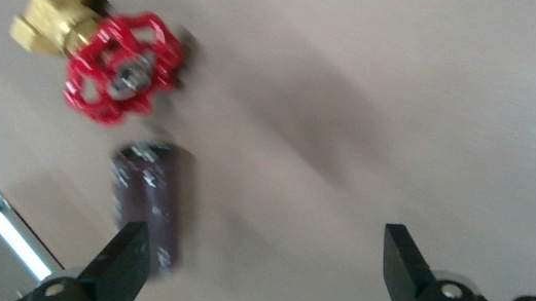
Input: Does the dark cylindrical capacitor at pixel [145, 198] appear on the left or right relative to the tool tip?
[1] right
[2] left
Output: 2
Input: In the direction the gripper is pointing, how far off is the dark cylindrical capacitor at pixel [145, 198]?
[1] 3.8 cm
[2] 2.2 cm
Output: 2
Input: how much the gripper must go left-right, up-down and front-back for touching the red handwheel at pixel [113, 60]?
[1] right 5.6 cm; down 7.6 cm; back 0.8 cm
[2] left 5.6 cm; down 7.6 cm; back 0.8 cm
[3] right 5.6 cm; up 7.6 cm; back 0.8 cm
[4] left 5.6 cm; up 7.6 cm; back 0.8 cm
Output: 4
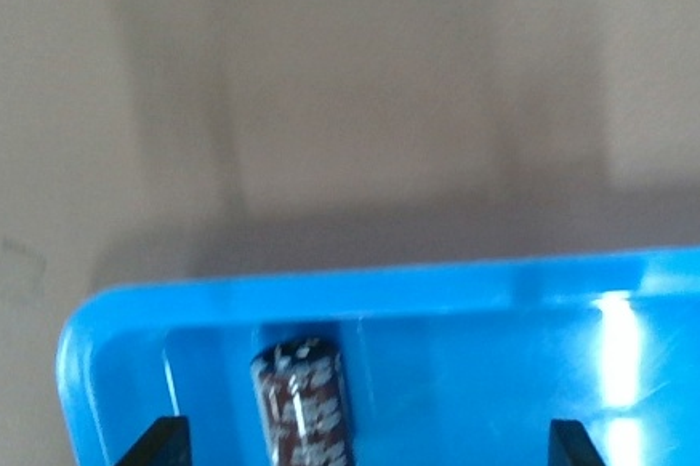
Input: Does the dark brown capacitor at pixel [305, 413] appear on the left or right relative to the tool tip?
[1] left
[2] right
Output: 1
Input: In the direction the gripper is pointing, how far off is the dark brown capacitor at pixel [305, 413]?
[1] 3.9 cm
[2] 2.3 cm
[3] 1.4 cm
Output: 1
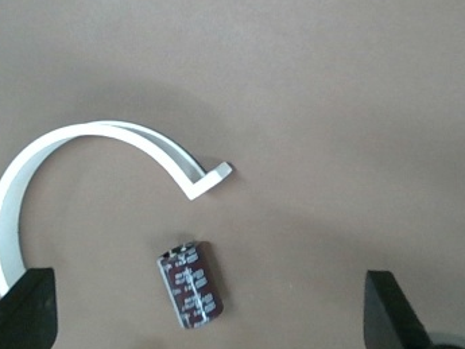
Input: Does the white curved clip at pixel [33, 159] appear on the left or right relative to the tool tip?
[1] left
[2] right
Output: 1
Input: In the direction the gripper is pointing, how far off is the small dark brown capacitor at pixel [192, 282]?
[1] 15.6 cm
[2] 29.3 cm
Output: 1
